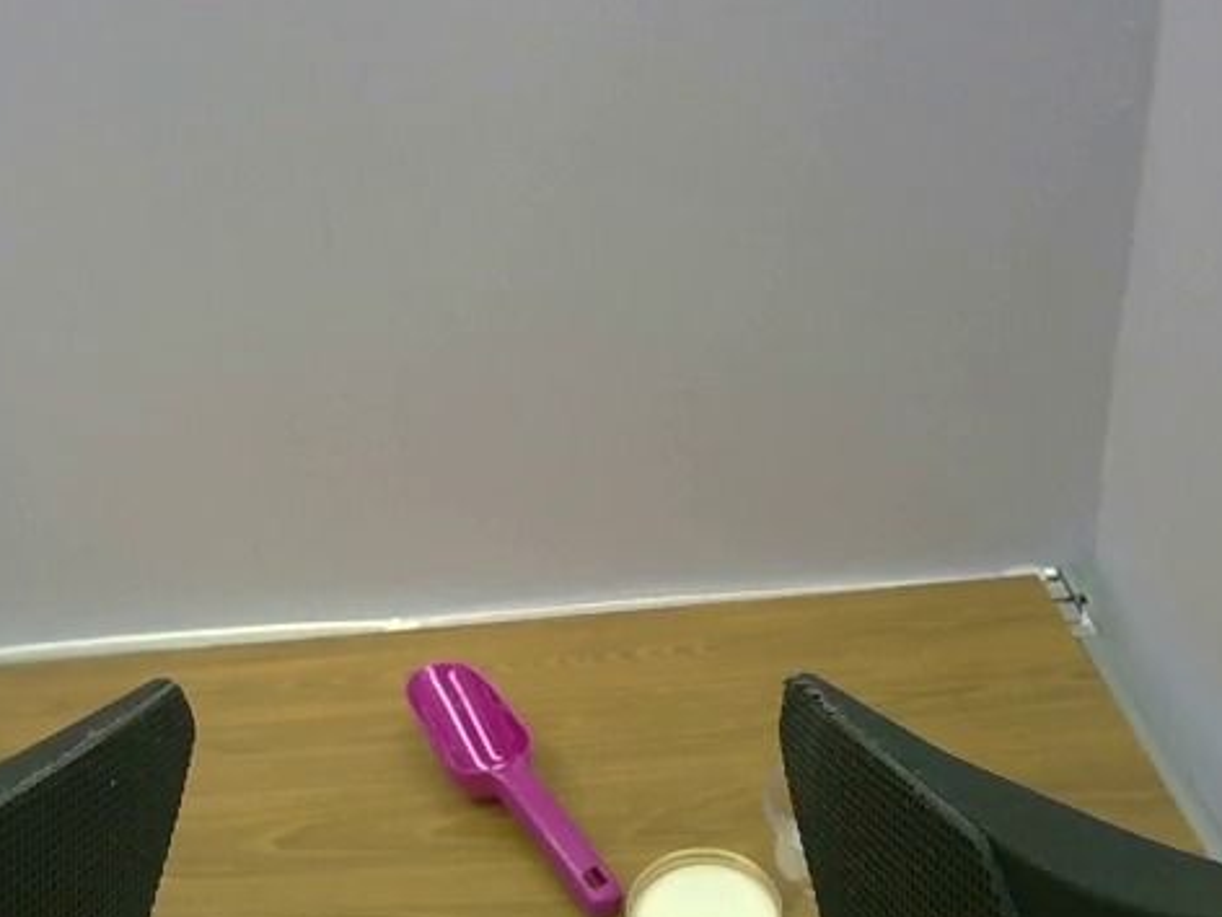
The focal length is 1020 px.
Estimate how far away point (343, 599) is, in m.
0.897
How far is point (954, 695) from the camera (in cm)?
68.3
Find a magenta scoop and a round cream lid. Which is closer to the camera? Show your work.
Magenta scoop: pixel (480, 742), depth ~ 65.9 cm
Round cream lid: pixel (705, 910), depth ~ 57.0 cm
Comparison: 57.0 < 65.9
Closer to the camera: round cream lid
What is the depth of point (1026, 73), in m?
0.619
